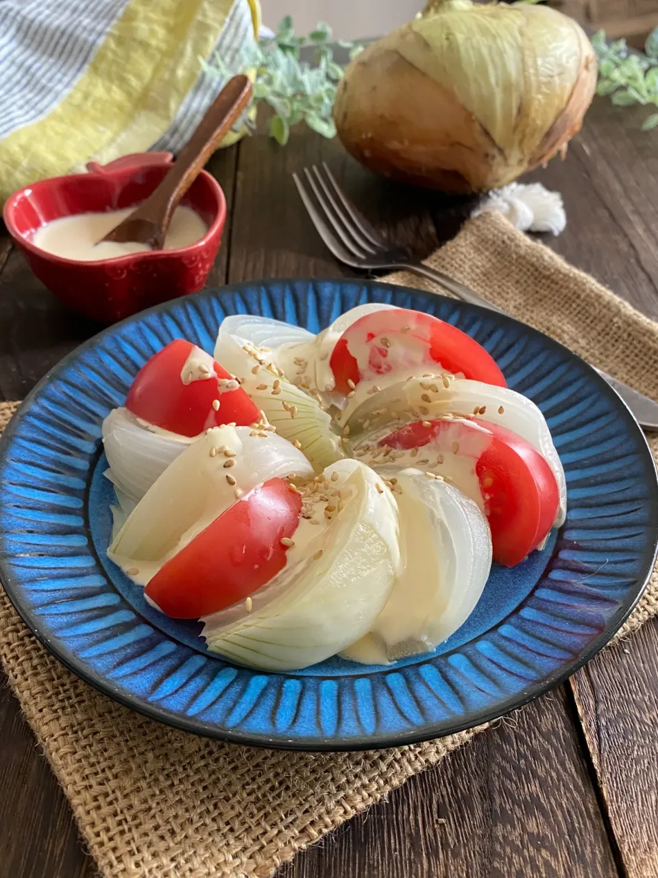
> Less than 120 centimetres from the camera: is that where the wooden spoon is? Write 1 for yes and 0 for no.
1
> Along the camera's viewing axis, how much farther is the sauce in bowl @ (99, 225) than the salad on plate @ (327, 486) in cm? Don't use digits.
Fifteen centimetres.
> What's the range from the camera to the onion wedge @ (464, 406) in cm? Don't use digits.
Thirty-eight centimetres.
> Next, the distance between the red tomato slice @ (408, 348) and the salad on plate @ (327, 486). (Unit: cm) Don't use digits.
Seven centimetres.
> please estimate depth for the red tomato slice @ (408, 348)
(Unit: cm) Don't use digits.
Forty centimetres.
> What's the distance to point (351, 741) from the camera position in cm? Don't use digits.
Thirty centimetres.
